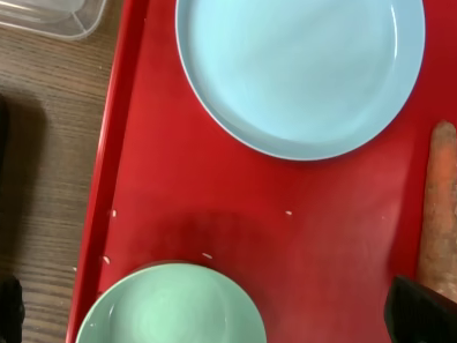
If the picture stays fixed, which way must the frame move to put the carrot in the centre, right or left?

right

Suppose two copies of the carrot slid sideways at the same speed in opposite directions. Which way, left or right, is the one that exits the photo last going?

left

